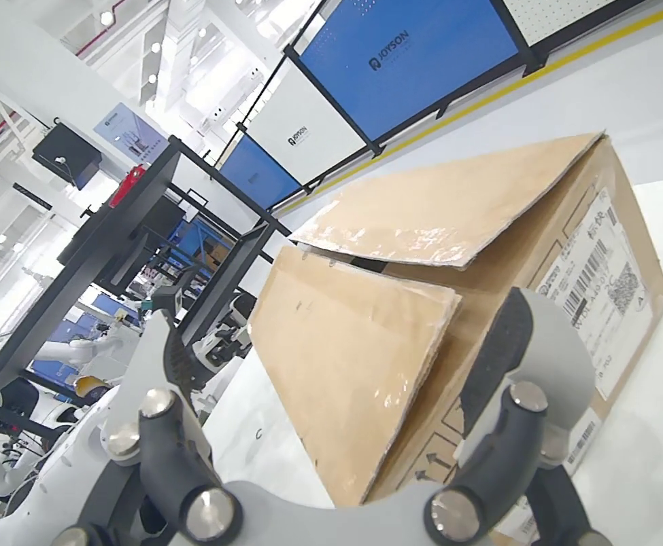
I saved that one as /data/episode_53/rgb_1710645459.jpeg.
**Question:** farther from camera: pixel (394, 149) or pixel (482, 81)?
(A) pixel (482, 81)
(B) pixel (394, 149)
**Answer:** (B) pixel (394, 149)

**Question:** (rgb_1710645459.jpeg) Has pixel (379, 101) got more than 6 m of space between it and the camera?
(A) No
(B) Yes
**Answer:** (A) No

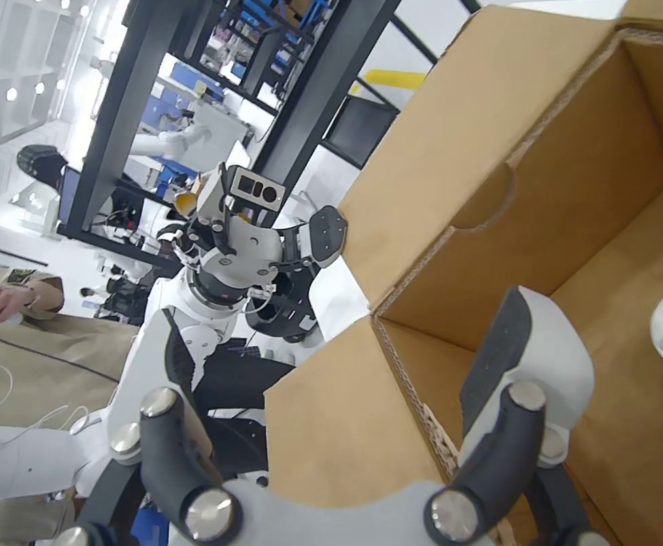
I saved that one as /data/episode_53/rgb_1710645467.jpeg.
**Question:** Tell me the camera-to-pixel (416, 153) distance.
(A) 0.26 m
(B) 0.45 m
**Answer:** (A) 0.26 m

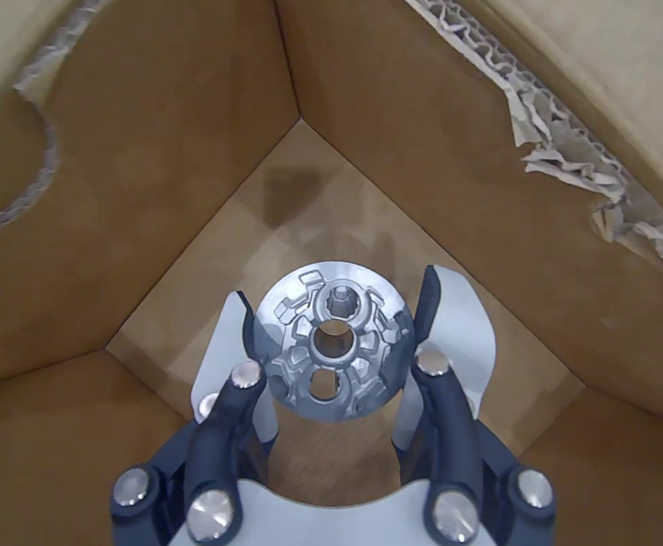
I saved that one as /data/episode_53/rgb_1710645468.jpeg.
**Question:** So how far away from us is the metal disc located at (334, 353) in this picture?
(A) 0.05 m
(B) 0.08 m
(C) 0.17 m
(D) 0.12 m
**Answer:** (D) 0.12 m

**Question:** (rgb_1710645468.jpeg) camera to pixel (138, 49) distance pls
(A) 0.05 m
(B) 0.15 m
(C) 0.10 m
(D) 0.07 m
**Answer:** (C) 0.10 m

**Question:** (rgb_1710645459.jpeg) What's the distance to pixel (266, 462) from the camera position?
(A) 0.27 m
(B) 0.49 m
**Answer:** (B) 0.49 m

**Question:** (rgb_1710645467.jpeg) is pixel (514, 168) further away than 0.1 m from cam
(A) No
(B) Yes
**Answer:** (B) Yes

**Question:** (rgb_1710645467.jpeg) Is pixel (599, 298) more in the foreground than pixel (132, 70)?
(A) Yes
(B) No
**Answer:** (A) Yes

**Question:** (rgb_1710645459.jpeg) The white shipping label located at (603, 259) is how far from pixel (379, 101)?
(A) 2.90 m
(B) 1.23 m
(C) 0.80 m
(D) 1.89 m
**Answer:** (A) 2.90 m

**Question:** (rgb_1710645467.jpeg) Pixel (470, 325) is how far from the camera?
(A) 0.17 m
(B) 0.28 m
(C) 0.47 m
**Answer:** (B) 0.28 m

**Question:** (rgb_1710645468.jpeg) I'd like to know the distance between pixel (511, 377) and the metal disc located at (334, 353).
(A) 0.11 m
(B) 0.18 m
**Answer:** (B) 0.18 m

